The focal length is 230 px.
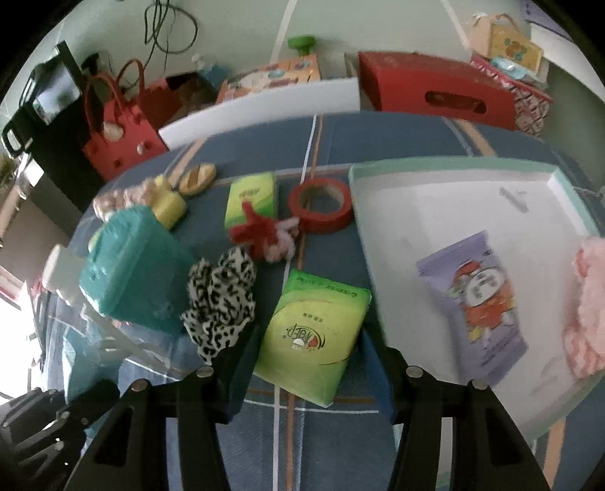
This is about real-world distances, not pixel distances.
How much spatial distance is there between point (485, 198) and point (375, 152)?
13.0 cm

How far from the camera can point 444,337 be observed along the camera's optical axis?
132 millimetres

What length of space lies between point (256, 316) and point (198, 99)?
0.634m

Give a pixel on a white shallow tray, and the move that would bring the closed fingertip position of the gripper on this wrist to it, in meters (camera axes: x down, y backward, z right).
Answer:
(446,204), offset (-0.092, -0.048, 0.125)

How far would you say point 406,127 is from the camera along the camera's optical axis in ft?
0.829

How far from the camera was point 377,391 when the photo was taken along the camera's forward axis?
0.083 m

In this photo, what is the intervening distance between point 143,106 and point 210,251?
42.2 cm

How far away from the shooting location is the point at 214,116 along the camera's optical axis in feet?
1.127

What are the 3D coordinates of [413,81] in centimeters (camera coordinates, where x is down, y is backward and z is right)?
(-34.4, -29.5, 19.8)

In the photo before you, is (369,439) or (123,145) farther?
(123,145)

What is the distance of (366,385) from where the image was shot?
0.131 meters

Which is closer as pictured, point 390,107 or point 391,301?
point 391,301

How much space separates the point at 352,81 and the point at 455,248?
33.0cm

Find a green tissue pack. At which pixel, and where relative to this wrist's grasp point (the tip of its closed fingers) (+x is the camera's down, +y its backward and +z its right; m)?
(314, 332), offset (-0.003, 0.015, 0.003)

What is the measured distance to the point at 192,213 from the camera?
237 millimetres

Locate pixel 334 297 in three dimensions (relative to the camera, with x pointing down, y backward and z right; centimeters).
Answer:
(1.6, -12.1, 1.5)

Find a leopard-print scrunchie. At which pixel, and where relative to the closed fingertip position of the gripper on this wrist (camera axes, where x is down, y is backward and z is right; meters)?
(221,298), offset (-0.015, -0.016, -0.057)

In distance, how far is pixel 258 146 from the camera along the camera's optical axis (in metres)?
0.280

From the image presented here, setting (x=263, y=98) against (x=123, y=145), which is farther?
(x=123, y=145)

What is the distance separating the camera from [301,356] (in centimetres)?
11.0
